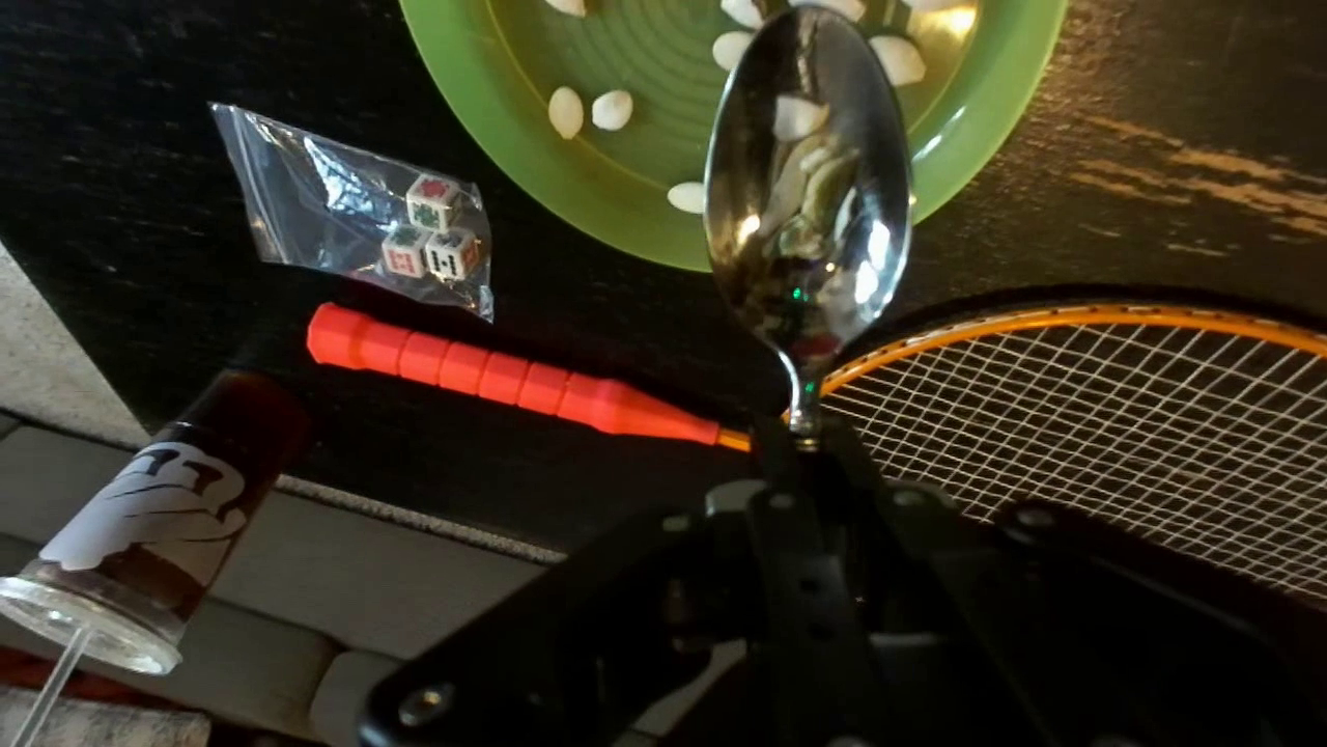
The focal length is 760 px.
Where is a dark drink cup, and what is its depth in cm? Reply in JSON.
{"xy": [156, 518], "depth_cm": 36.6}
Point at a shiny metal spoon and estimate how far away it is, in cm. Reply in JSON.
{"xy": [813, 301], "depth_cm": 15.6}
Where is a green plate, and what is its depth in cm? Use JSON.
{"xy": [612, 225], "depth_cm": 28.2}
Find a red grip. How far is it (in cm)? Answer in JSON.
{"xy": [467, 369], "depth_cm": 35.7}
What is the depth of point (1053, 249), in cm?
25.9
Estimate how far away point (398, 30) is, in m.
0.263
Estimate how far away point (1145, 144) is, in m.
0.227
